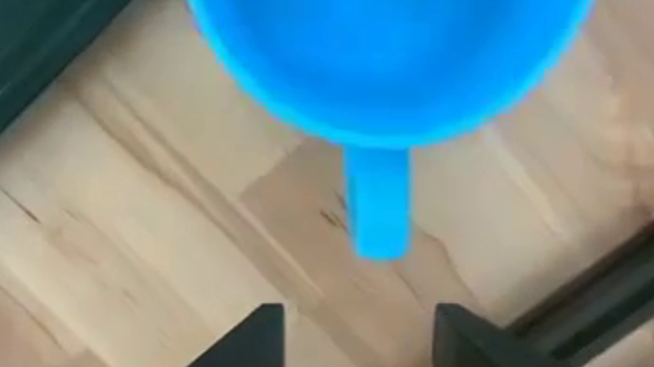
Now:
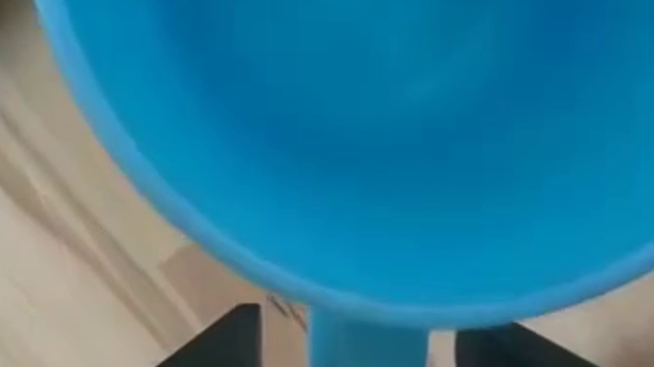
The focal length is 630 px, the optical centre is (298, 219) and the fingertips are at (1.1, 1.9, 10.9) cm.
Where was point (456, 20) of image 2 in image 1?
out of view
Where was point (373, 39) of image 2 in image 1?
[373, 15]
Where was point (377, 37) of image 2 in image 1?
[376, 13]
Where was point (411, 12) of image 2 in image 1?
out of view
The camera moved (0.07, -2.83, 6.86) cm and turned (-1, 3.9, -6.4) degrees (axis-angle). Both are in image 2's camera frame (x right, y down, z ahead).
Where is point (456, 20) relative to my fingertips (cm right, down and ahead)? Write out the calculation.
In image 1: out of view, so can't triangulate
Estimated depth ≈ 13.8 cm
Right of the camera = (x − centre x) × depth / focal length = (456 − 298) × 13.8 / 630 = 3.5 cm
Down from the camera = (y − centre y) × depth / focal length = (20 − 219) × 13.8 / 630 = -4.4 cm
Offset = (right, down, depth) − fingertips = (3.5, -4.4, 13.8) − (1.1, 1.9, 10.9) = (2.4, -6.3, 2.9) cm
Is that point where the fingertips would close? no
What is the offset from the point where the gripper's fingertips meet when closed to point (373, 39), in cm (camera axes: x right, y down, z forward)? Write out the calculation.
In image 1: (373, 15)
Lens distortion: small
Without the rotation = (373, 15) rotated by (1, -3.9, 6.4) degrees = (353, 12)
Shift in y = 12 − 39 = -27 px
Pixels from centre = 12 − 219 = -207 px
Depth = (focal length × move down − pixels from centre × move ahead) / shift = (630 × (-2.83) − (-207) × 6.86) / (-27) = (-1782.9 − (-1420.02)) / (-27) = -362.88 / (-27) = 13.4 cm
Right of the camera = (x − centre x) × depth / focal length = (373 − 298) × 13.4 / 630 = 1.6 cm
Down from the camera = (y − centre y) × depth / focal length = (39 − 219) × 13.4 / 630 = -3.8 cm
Offset = (right, down, depth) − fingertips = (1.6, -3.8, 13.4) − (1.1, 1.9, 10.9) = (0.5, -5.7, 2.5) cm
Is that point where the fingertips would close? no
